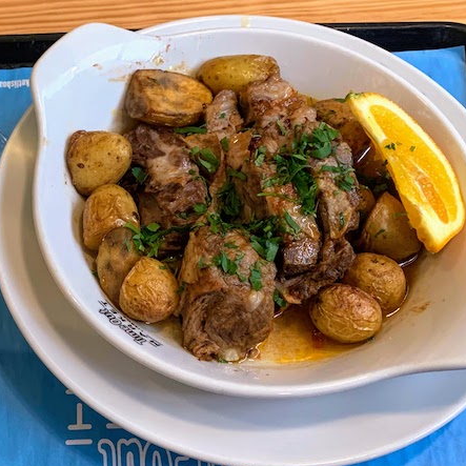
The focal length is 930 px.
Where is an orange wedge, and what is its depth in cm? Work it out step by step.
Position in the image: (414, 168)
Edges: (368, 93), (452, 236)
Apparent span = sqrt((452 - 368)^2 + (236 - 93)^2) = 166 px
True span: about 8.3 cm
Depth = focal length * true span / apparent span = 930 * 8.3 / 166 = 46.5 cm
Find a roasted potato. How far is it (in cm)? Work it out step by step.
Position in the image: (166, 98)
Edges: (126, 93), (210, 101)
Apparent span = sqrt((210 - 126)^2 + (101 - 93)^2) = 84 px
True span: about 4.5 cm
Depth = focal length * true span / apparent span = 930 * 4.5 / 84 = 49.8 cm
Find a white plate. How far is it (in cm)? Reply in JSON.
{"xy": [221, 413], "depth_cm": 43.5}
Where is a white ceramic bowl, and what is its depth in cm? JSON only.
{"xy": [440, 298], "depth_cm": 45.9}
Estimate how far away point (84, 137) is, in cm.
46.7
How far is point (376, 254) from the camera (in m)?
0.484
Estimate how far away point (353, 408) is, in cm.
44.2
